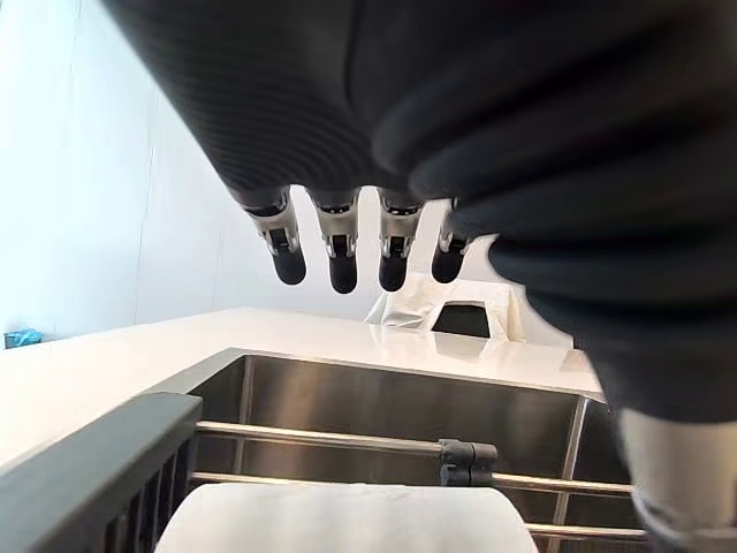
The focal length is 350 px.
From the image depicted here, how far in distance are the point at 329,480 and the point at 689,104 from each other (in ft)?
0.77

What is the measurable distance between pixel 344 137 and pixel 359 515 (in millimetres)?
88

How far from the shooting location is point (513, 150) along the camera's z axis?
2.11 inches

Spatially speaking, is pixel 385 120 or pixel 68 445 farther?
pixel 68 445

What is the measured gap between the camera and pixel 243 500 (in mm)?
92

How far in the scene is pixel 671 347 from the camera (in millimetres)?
61

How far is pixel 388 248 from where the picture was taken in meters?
0.17

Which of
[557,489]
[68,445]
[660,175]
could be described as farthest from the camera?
[557,489]

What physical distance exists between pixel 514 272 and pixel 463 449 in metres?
0.12

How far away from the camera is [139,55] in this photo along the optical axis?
62 millimetres

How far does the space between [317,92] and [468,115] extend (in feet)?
0.09

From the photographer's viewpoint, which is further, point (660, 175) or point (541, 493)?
point (541, 493)

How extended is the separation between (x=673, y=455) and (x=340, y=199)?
0.10 meters

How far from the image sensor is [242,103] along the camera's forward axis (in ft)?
0.21

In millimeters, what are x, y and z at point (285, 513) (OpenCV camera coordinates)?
(-23, 57, 88)

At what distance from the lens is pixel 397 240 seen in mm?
161

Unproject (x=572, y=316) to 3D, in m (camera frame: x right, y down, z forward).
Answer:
(0.039, 0.006, 0.070)

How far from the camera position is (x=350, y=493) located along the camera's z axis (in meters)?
0.09

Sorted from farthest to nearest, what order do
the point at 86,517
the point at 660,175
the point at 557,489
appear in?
the point at 557,489, the point at 86,517, the point at 660,175

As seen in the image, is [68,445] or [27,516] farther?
[68,445]

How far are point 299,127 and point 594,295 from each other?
0.210 ft

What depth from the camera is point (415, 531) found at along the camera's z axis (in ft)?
0.27

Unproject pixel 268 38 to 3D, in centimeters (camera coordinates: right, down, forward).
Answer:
(-1.7, -3.8, 5.4)
